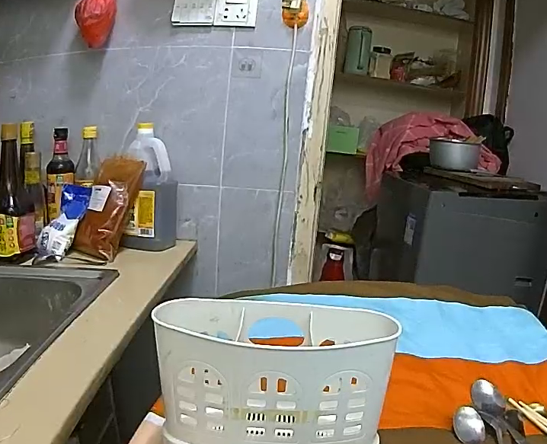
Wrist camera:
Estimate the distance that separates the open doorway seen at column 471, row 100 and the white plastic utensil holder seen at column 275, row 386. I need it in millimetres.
2093 mm
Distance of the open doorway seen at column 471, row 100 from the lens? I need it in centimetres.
205 cm
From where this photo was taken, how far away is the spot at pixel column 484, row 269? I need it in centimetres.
137 cm
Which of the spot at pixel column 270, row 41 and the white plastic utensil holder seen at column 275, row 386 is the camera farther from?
the spot at pixel column 270, row 41
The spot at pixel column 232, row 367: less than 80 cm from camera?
yes
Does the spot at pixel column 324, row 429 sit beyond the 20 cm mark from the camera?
yes
